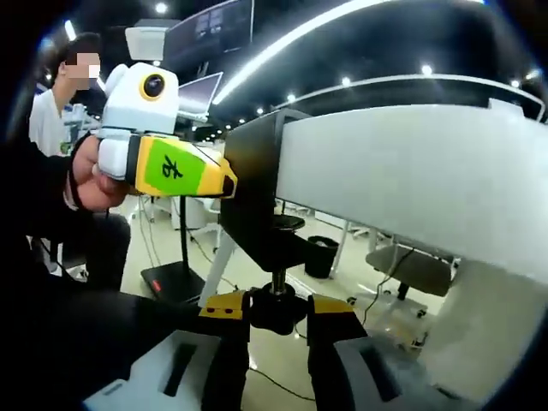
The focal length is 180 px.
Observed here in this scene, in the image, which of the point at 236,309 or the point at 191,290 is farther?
the point at 191,290

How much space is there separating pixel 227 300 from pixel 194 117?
0.699 metres

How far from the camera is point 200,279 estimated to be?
94.3 centimetres

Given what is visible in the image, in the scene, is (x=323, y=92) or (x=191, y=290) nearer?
(x=191, y=290)

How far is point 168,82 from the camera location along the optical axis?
0.107 meters

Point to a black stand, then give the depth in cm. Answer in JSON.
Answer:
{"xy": [175, 281], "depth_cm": 85.5}

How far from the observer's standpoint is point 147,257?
1151mm

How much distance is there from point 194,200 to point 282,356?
65.16 inches

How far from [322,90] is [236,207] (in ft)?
13.723

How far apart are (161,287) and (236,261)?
2.409 ft

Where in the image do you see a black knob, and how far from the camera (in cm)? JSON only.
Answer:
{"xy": [276, 310], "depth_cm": 9.4}

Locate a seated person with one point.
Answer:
(51, 111)

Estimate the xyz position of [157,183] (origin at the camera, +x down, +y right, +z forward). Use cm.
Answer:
(-1.0, -5.3, 6.3)

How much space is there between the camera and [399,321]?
76.6 cm

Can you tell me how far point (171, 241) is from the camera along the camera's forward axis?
5.160ft

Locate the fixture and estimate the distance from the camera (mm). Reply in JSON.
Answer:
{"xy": [257, 201], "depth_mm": 63}

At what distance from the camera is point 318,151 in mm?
44

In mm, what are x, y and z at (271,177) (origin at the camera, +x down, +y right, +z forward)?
(-9, -3, 55)

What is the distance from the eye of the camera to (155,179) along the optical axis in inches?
2.45

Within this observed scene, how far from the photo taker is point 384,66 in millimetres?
1928

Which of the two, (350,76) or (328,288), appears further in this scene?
(350,76)
